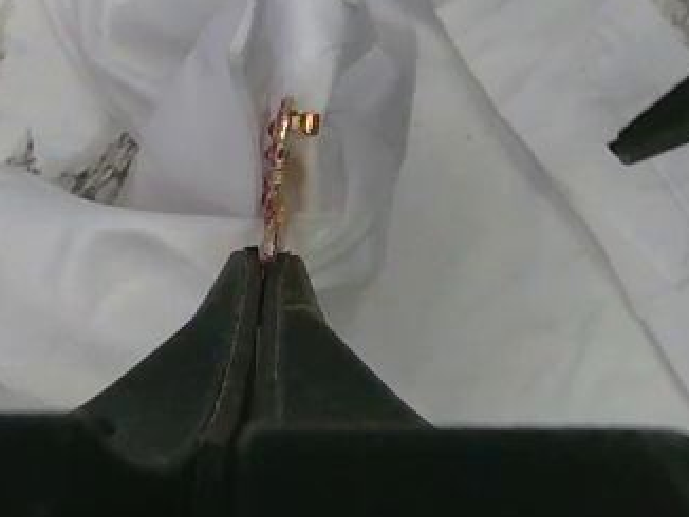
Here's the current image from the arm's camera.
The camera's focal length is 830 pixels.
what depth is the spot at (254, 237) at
16.2cm
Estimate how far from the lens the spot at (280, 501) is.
3.3cm
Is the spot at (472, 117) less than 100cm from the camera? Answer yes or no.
yes
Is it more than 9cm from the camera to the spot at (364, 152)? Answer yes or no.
yes
